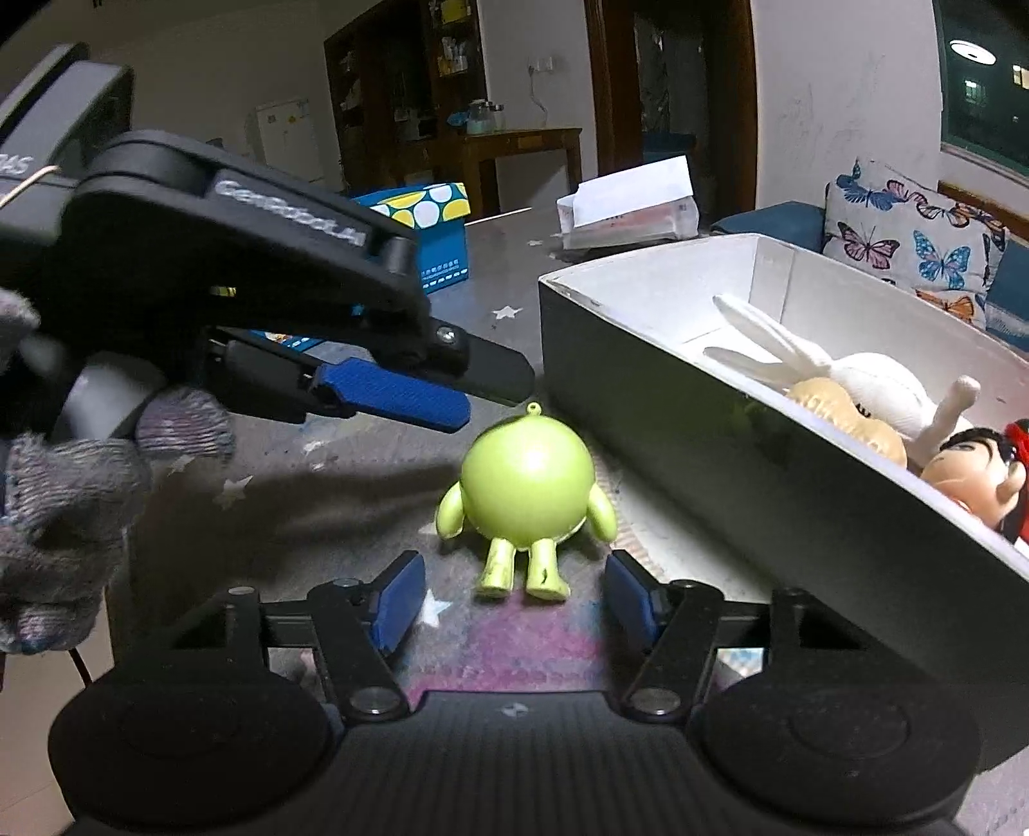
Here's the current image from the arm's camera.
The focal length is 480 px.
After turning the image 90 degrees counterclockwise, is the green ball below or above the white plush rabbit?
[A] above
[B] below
[B] below
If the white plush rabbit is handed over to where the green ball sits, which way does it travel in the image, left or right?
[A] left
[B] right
[A] left
